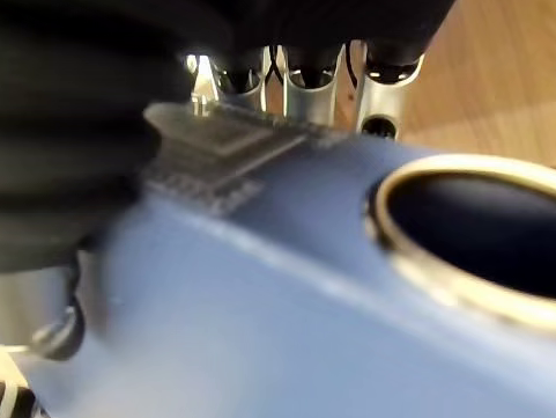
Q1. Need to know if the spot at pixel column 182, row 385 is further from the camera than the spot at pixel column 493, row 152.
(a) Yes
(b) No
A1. b

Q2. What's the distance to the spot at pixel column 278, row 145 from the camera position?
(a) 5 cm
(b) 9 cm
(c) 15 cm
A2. b

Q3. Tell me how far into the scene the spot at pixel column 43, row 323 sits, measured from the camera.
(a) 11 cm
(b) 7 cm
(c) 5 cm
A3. b

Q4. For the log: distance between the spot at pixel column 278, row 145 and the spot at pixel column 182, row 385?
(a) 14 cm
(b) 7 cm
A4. b

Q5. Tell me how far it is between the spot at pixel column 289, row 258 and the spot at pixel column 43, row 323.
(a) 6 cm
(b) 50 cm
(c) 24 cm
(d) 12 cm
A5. a

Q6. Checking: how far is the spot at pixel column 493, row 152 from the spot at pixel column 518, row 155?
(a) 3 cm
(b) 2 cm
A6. a

